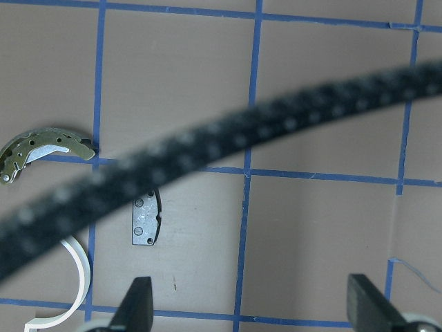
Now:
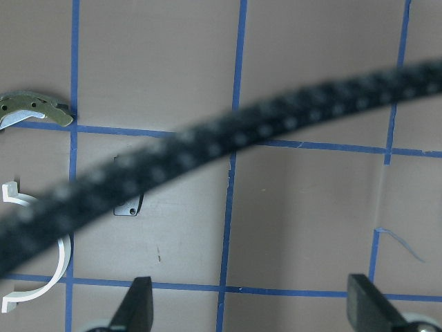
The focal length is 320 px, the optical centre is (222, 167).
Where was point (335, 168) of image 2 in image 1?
[347, 198]
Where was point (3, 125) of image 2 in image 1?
[30, 159]
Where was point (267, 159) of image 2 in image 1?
[280, 190]
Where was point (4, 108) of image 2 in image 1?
[32, 143]
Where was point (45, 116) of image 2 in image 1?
[69, 150]
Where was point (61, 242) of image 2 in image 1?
[81, 268]
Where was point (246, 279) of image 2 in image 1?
[261, 308]
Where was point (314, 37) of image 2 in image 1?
[324, 73]
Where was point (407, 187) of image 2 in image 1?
[420, 217]
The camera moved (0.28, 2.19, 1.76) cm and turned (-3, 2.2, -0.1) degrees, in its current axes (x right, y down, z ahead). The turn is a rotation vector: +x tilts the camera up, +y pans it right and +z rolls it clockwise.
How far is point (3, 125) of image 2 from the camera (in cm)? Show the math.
In image 1: (30, 159)
Lens distortion: small
Corrected for the turn = (30, 159) rotated by (3, -2.2, 0.1) degrees = (12, 141)
Disparity in y = 141 - 125 = 16 px
Pixels from centre = 141 - 167 = -26 px
Depth = (focal length * move down - pixels from centre * move ahead) / disparity = (320 * 2.19 - (-26) * 1.76) / 16 = (700.8 - (-45.76)) / 16 = 746.56 / 16 = 46.7 cm
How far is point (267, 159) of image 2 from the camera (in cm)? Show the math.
In image 1: (280, 190)
Lens distortion: small
Corrected for the turn = (280, 190) rotated by (3, -2.2, 0.1) degrees = (267, 173)
Disparity in y = 173 - 159 = 14 px
Pixels from centre = 173 - 167 = 6 px
Depth = (focal length * move down - pixels from centre * move ahead) / disparity = (320 * 2.19 - 6 * 1.76) / 14 = (700.8 - 10.56) / 14 = 690.24 / 14 = 49.3 cm
